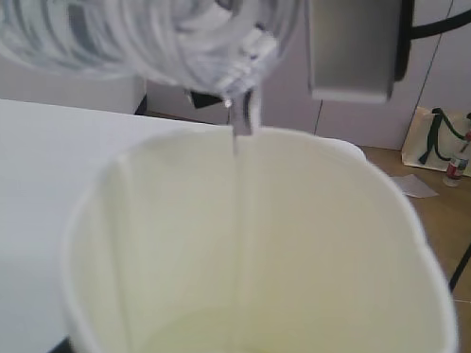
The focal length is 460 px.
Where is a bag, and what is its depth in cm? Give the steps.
Pixel: (437, 134)
Endpoints: (444, 171), (454, 113)
Size in pixels = √((454 - 444)² + (171 - 113)²) = 59 px
Real size ≈ 24.3 cm
Depth = focal length · real size / size in pixels = 460 · 24.3 / 59 = 189.5 cm
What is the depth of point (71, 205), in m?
0.352
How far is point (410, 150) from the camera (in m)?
2.023
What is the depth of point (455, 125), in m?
1.968
